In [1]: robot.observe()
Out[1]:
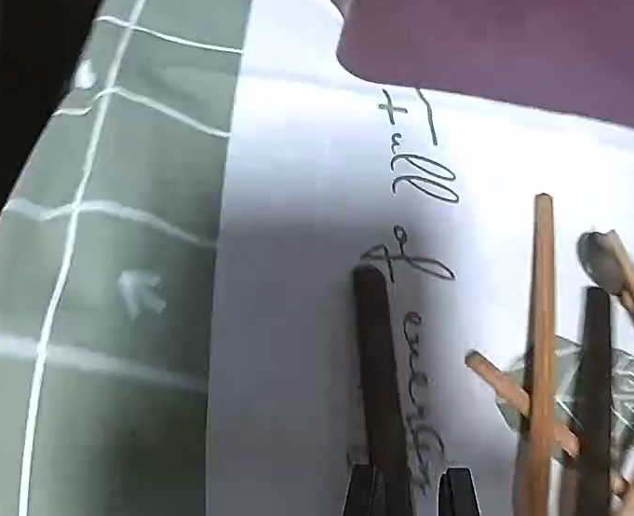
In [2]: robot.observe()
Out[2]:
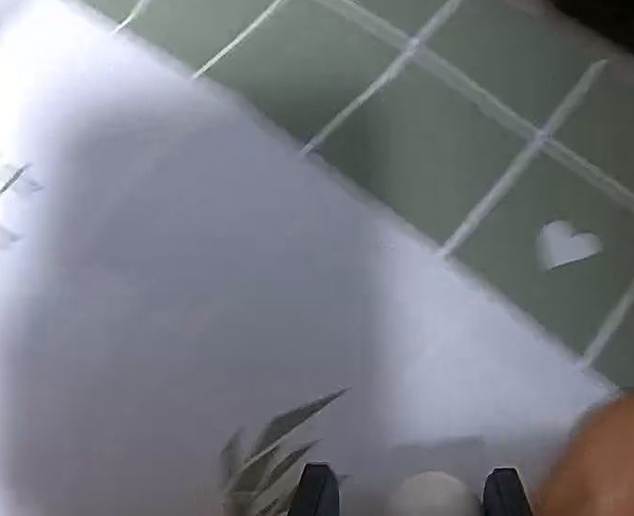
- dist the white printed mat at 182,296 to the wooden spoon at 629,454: 11.9 centimetres
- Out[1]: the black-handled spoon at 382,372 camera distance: 17.0 centimetres
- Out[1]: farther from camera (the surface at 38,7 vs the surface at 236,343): the surface at 38,7
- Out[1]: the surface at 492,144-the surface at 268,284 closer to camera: the surface at 268,284
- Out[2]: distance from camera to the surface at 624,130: 15.3 centimetres
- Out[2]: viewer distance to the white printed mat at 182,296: 14.5 centimetres
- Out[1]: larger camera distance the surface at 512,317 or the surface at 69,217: the surface at 512,317
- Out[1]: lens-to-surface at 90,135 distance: 17.7 centimetres
